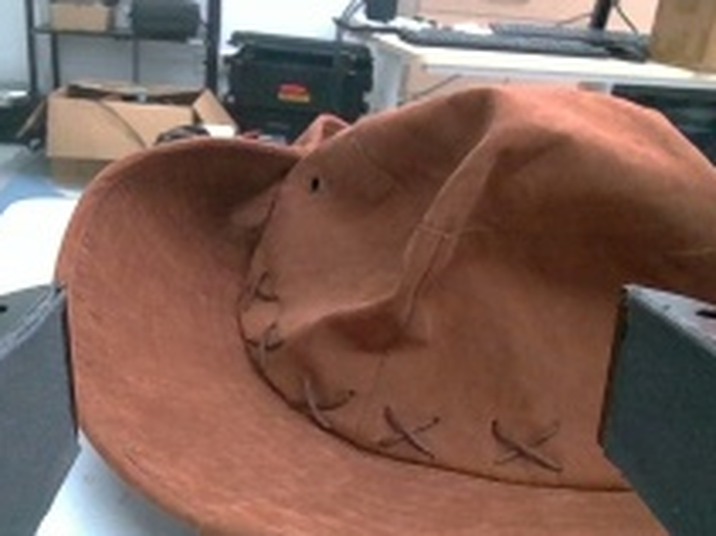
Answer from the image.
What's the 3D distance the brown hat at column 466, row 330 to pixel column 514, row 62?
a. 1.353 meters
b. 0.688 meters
a

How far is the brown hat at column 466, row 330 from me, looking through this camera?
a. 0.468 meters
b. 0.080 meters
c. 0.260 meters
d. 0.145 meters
c

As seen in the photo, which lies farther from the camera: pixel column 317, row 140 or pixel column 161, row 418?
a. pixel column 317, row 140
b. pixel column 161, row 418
a

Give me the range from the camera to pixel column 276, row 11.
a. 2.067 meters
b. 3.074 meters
b

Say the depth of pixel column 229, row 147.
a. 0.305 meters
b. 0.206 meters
a

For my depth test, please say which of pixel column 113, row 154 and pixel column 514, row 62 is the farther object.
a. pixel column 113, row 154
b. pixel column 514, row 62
a

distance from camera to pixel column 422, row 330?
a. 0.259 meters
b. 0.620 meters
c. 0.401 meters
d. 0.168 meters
a

